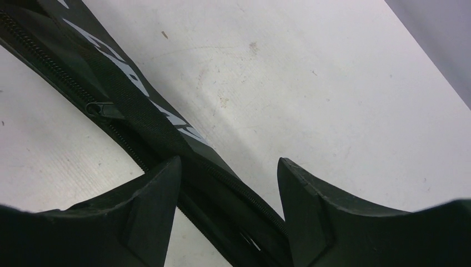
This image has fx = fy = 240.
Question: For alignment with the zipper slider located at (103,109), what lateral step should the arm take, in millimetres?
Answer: 71 left

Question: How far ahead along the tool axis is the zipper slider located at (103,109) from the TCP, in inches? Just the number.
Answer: 0.6

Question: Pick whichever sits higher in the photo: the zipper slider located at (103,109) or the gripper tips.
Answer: the zipper slider located at (103,109)

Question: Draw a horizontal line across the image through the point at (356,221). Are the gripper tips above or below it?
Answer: above

